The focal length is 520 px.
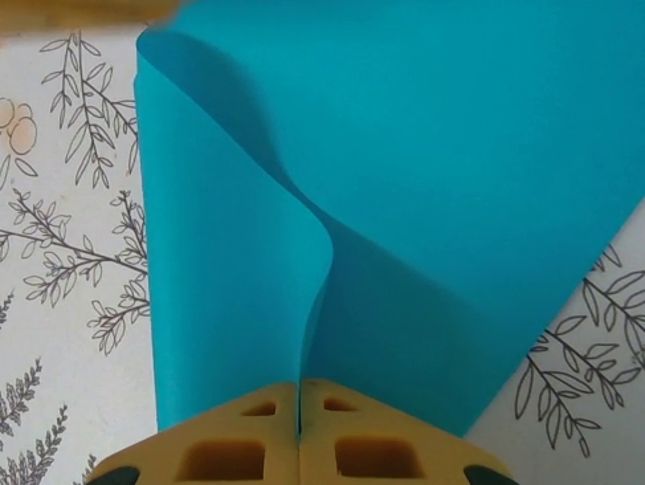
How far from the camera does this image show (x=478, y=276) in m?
0.089

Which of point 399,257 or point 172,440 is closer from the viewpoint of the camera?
point 172,440

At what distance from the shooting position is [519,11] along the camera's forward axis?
0.089 meters

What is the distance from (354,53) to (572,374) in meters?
0.067

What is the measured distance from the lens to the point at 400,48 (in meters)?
0.096

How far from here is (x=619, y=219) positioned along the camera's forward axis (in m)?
0.084

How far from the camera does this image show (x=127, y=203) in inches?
4.50

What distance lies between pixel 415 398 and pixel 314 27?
7.2 centimetres

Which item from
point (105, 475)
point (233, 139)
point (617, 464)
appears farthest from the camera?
point (233, 139)

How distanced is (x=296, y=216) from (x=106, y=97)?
2.29 inches

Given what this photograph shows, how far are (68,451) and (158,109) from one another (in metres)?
0.077

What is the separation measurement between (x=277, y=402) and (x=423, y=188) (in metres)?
0.044

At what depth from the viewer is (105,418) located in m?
0.111

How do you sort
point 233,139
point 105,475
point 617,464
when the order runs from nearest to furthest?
point 105,475 < point 617,464 < point 233,139

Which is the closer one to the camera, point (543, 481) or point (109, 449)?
point (543, 481)

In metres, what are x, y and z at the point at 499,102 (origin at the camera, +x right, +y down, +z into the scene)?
(0.030, -0.024, 0.089)

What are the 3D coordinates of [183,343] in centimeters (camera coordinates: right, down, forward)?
(-2.7, 2.0, 10.3)

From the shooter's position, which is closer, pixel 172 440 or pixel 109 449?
pixel 172 440

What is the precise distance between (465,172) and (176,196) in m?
0.056

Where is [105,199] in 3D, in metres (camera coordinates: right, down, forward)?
(-0.050, -0.010, 0.116)

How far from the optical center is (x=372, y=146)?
9.6 centimetres

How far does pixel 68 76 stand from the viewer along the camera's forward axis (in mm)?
123

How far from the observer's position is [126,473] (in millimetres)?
63
